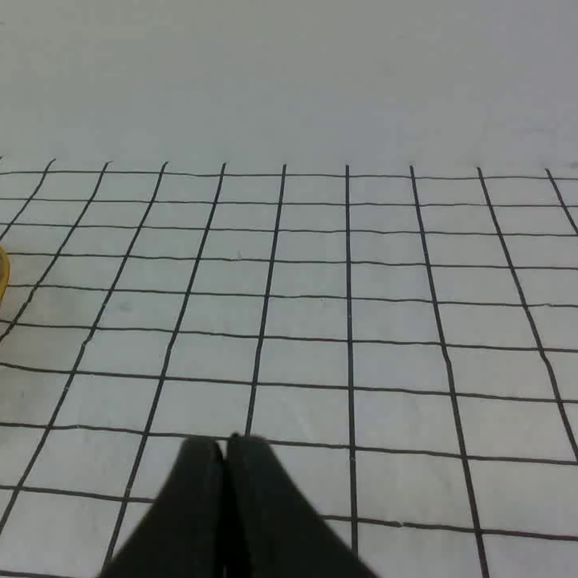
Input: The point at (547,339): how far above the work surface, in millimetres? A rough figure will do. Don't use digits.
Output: zero millimetres
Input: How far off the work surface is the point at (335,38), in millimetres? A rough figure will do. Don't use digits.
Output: one hundred millimetres
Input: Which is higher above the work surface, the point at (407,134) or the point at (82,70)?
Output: the point at (82,70)
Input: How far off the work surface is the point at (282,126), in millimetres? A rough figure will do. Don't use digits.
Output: thirty-three millimetres
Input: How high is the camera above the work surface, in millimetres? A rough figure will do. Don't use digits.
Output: two hundred forty-six millimetres
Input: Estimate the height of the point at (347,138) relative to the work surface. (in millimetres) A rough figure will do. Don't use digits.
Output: twenty-three millimetres
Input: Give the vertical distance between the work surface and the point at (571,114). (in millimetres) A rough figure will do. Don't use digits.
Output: forty-three millimetres
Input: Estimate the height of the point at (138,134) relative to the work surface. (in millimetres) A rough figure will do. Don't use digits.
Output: twenty-five millimetres
